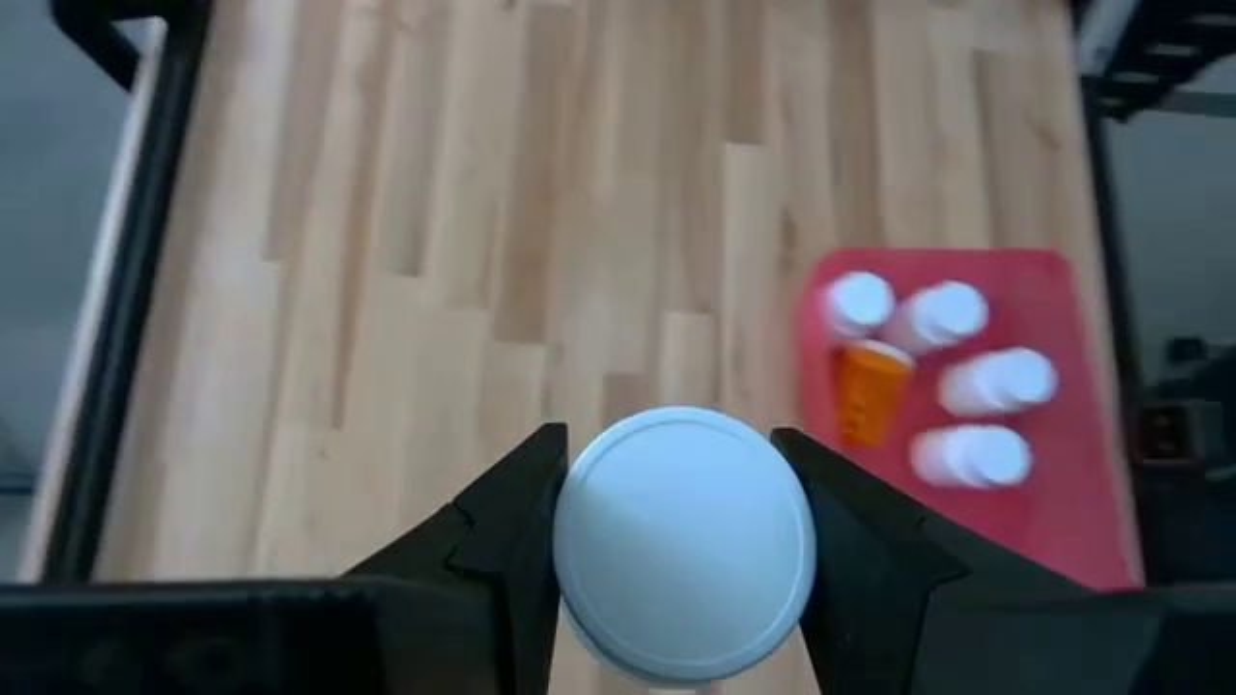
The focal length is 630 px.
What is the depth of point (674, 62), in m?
0.514
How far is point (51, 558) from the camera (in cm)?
38.1
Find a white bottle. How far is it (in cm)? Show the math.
Location: (941, 315)
Edges: (881, 336), (985, 301)
Size in pixels = √((985 - 881)² + (336 - 301)²) = 110 px
Real size ≈ 7.4 cm
Depth = focal length · real size / size in pixels = 630 · 7.4 / 110 = 42.4 cm
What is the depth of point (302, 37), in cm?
48.6
